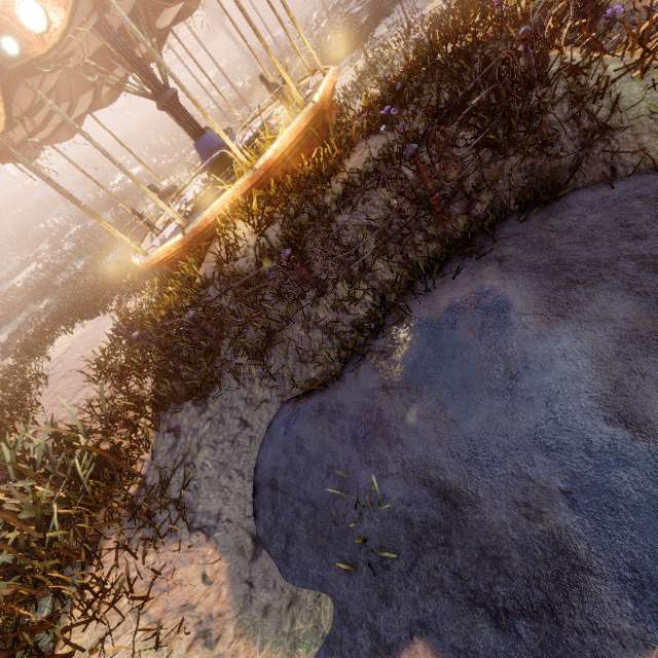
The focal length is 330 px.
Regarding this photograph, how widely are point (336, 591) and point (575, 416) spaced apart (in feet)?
8.31

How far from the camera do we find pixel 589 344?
2.88 m

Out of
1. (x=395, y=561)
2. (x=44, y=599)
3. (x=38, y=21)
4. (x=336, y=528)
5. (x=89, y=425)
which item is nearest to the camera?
(x=395, y=561)

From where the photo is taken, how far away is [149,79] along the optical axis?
831 cm

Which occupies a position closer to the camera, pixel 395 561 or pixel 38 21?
pixel 395 561

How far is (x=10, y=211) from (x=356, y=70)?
194ft

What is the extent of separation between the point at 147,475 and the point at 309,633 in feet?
10.5

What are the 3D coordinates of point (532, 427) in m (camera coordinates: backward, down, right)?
(-2.78, 0.83, 1.72)

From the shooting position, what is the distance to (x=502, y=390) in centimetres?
310

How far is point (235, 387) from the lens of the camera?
17.1 feet

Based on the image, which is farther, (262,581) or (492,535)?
(262,581)

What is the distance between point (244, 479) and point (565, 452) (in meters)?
3.61

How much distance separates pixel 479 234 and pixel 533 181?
825 mm

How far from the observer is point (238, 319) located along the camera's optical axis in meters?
5.47

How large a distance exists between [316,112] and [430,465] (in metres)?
7.23

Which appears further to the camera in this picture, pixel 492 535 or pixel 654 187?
pixel 654 187

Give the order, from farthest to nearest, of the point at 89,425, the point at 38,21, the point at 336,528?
the point at 89,425 > the point at 38,21 > the point at 336,528

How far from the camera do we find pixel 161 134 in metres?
40.1

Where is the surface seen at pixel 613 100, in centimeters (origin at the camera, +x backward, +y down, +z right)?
(-382, -266, 330)

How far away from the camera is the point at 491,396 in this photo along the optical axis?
3123mm

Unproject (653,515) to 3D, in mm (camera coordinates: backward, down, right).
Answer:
(-2096, 1189, 2066)

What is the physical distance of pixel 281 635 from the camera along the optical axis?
291cm

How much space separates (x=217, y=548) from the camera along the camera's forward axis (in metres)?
3.76
